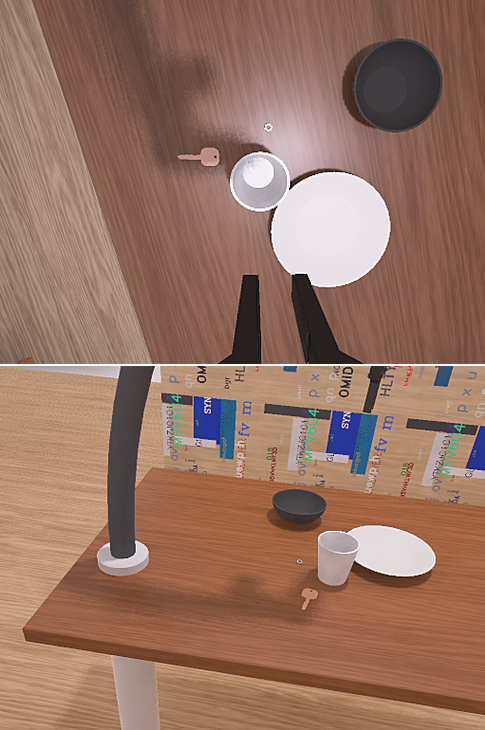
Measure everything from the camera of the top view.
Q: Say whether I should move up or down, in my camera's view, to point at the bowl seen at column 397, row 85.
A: up
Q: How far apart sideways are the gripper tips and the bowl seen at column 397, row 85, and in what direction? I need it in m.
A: right by 0.197 m
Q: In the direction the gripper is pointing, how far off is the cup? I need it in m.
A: 0.300 m
